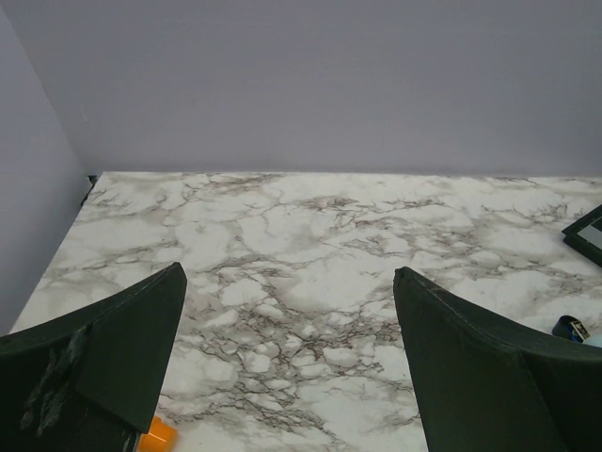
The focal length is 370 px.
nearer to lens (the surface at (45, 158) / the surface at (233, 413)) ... The surface at (233, 413).
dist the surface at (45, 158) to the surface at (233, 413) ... 0.460 m.
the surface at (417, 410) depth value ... 0.377 m.
